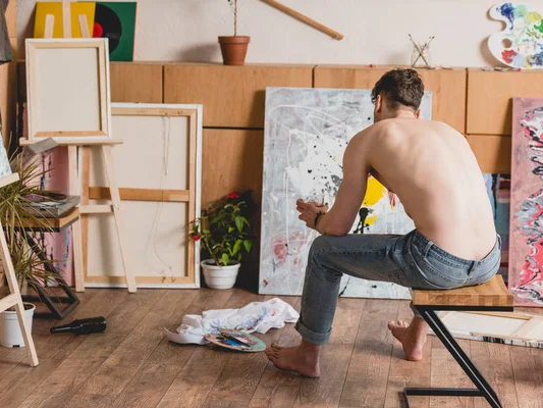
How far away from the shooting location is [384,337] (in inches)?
154

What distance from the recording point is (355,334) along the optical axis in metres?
3.94

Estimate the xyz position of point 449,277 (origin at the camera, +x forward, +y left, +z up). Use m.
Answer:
(2.94, -0.59, -0.24)

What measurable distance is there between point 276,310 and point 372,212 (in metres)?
0.78

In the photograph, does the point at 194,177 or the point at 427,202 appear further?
the point at 194,177

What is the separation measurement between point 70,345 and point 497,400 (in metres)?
1.76

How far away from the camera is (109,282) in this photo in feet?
15.3

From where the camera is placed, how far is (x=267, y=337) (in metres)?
3.90

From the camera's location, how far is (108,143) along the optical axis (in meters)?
4.50

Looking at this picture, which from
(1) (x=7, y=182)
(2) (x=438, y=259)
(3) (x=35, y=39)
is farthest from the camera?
(3) (x=35, y=39)

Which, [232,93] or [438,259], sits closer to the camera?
[438,259]

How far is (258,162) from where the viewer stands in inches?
186

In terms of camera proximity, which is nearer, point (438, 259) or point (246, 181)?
point (438, 259)

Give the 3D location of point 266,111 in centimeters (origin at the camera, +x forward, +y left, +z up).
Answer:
(459, 3, 47)

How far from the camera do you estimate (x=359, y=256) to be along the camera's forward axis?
122 inches

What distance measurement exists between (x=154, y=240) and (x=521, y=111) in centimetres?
199

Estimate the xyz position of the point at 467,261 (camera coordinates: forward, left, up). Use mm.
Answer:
(2927, -641, -189)

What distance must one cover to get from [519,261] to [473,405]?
1457mm

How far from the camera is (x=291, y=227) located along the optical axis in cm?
458

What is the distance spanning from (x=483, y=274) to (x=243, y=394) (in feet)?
3.13

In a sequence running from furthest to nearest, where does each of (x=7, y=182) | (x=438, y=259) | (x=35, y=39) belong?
(x=35, y=39), (x=7, y=182), (x=438, y=259)

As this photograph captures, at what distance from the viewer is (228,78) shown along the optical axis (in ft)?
15.4

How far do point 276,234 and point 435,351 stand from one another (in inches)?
47.1
